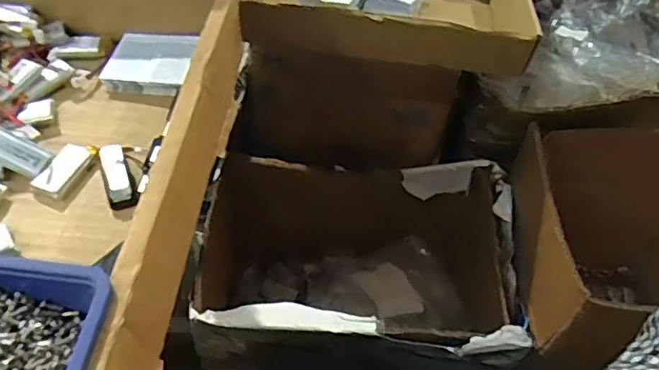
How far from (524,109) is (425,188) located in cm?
19.7

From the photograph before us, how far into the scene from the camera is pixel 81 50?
1.306 ft

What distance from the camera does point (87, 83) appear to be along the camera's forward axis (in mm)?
382

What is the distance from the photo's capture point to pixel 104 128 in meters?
0.369

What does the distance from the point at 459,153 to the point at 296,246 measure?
0.344m

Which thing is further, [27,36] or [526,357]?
[526,357]

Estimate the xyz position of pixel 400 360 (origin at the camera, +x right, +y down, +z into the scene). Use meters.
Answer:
(0.070, 0.174, 0.555)

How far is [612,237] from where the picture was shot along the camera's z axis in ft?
3.316

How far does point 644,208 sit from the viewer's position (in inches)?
36.88

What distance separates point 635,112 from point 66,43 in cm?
68.2

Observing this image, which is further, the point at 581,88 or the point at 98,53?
the point at 581,88

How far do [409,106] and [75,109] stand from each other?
554 millimetres

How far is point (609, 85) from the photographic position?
0.746m

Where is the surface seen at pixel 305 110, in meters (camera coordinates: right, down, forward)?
(-0.037, -0.115, 0.861)

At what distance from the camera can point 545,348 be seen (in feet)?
2.279

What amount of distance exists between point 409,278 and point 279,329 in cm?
26.1

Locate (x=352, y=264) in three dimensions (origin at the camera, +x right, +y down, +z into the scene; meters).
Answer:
(0.039, 0.135, 0.948)

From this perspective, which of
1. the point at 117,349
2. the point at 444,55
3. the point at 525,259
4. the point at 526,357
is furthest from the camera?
the point at 525,259

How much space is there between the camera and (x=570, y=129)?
2.534 ft

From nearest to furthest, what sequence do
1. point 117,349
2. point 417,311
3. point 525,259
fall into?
1. point 117,349
2. point 525,259
3. point 417,311

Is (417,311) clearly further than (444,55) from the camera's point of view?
Yes

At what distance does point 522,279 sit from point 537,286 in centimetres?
7.9

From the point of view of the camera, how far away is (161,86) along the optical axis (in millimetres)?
378
